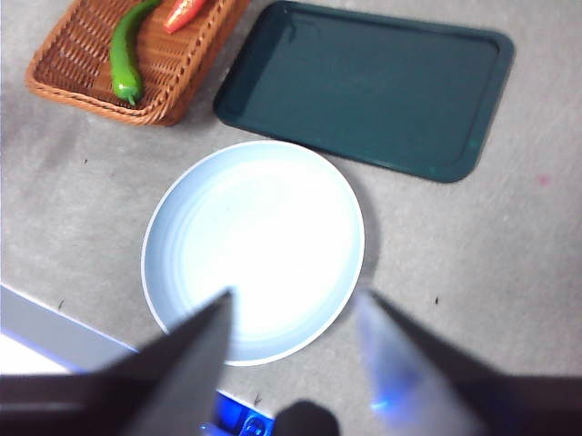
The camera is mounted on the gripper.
camera depth of the spot at pixel (335, 149): 382 millimetres
estimated depth of the basket at (86, 86): 485 millimetres
depth order the dark green tray at (364, 86) vs the spot at pixel (87, 50) - farther: the spot at pixel (87, 50)
the spot at pixel (569, 172) range from camera: 332 millimetres
range to the spot at pixel (366, 389): 311 millimetres
measured depth of the spot at pixel (160, 422): 73 millimetres
estimated depth of the spot at pixel (308, 182): 382 millimetres
true distance the basket at (86, 86) to the spot at pixel (87, 50): 41 millimetres
